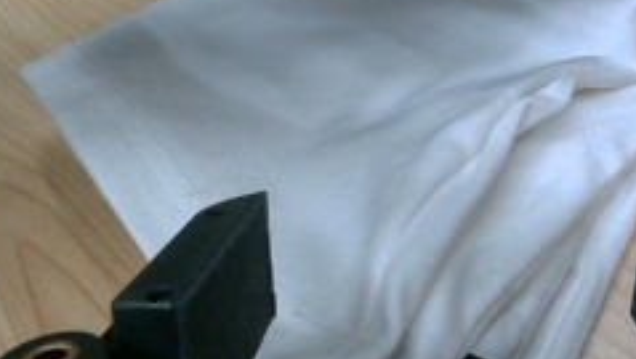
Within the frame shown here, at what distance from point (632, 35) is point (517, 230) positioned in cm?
8.8

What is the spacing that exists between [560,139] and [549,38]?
0.048 m

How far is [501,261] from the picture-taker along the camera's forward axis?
112mm

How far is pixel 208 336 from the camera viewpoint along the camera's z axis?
74 mm

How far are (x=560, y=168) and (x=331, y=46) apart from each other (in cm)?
9.2

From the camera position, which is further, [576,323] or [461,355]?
[576,323]

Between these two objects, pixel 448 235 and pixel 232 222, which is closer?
pixel 232 222

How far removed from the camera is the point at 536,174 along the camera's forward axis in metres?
0.132

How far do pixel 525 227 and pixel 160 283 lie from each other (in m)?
0.078

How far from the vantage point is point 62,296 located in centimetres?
17.1

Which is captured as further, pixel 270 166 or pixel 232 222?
pixel 270 166

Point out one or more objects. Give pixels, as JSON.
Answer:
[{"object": "layered folds", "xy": [411, 142]}]

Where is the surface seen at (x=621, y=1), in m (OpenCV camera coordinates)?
(0.095, -0.056, 0.171)

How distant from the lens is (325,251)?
0.135m

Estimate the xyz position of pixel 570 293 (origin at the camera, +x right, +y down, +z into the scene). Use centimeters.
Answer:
(5.5, 2.5, 11.9)

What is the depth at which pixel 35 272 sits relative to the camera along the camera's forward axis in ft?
0.590

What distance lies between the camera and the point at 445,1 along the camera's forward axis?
0.194 meters

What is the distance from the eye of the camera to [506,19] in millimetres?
183
